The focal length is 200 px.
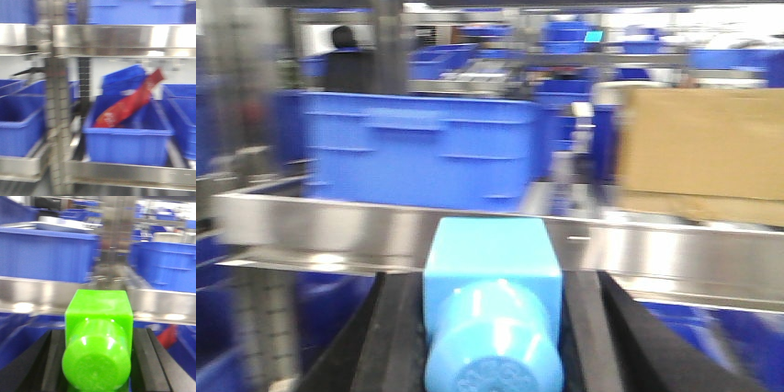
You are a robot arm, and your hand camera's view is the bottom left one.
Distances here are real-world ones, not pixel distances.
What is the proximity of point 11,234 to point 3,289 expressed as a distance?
0.164 metres

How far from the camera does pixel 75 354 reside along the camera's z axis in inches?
3.28

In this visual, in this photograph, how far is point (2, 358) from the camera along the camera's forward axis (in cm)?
89.5

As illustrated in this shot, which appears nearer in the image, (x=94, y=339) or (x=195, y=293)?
(x=94, y=339)

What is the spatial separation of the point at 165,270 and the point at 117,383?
613 mm

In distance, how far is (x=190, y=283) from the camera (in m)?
0.656

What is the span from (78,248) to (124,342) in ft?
1.790

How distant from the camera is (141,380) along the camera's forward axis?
8.2 cm

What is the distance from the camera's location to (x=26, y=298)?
613 millimetres

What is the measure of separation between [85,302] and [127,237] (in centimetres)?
59.2

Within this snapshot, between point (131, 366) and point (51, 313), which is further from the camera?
point (51, 313)

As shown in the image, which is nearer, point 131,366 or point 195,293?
point 131,366

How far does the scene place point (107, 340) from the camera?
0.083 metres

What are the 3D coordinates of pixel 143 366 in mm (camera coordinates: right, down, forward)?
(18, 29, 84)

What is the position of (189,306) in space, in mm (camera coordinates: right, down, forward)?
(278, 39, 625)

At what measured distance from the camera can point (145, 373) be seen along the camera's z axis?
81 millimetres

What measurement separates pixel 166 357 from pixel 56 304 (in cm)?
56.0

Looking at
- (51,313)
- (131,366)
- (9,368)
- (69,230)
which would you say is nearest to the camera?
(9,368)

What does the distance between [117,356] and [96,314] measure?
20 mm

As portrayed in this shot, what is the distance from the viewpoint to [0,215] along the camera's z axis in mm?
847

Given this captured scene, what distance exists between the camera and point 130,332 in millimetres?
95

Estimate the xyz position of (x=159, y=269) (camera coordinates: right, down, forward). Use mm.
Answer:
(198, -82, 659)

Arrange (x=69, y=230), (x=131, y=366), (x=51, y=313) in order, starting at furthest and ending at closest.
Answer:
(x=69, y=230) → (x=51, y=313) → (x=131, y=366)
